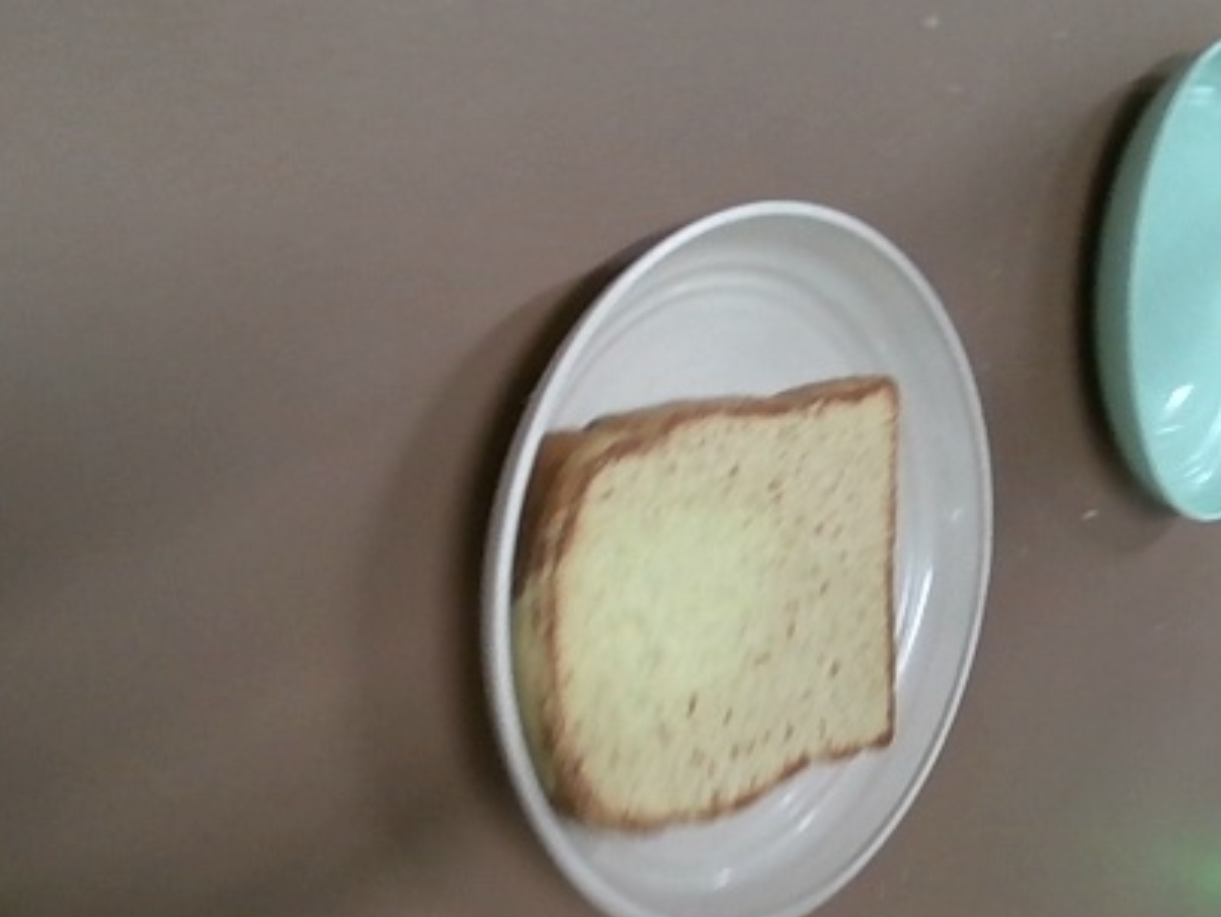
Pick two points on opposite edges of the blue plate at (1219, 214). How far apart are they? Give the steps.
True span ≈ 19.4 cm
Edges: (1211, 47), (1211, 517)
Span in pixels = 517 − 47 = 470 px
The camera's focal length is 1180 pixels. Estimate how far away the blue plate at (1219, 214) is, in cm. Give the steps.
Depth = focal length × true span ÷ span in pixels = 1180 × 19.4 ÷ 470 = 48.7 cm
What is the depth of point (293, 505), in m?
0.246
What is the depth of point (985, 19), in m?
0.391
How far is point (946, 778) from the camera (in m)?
0.440
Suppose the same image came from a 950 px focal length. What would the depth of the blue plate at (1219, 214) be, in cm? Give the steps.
Depth = focal length × true span ÷ span in pixels = 950 × 19.4 ÷ 470 = 39.2 cm
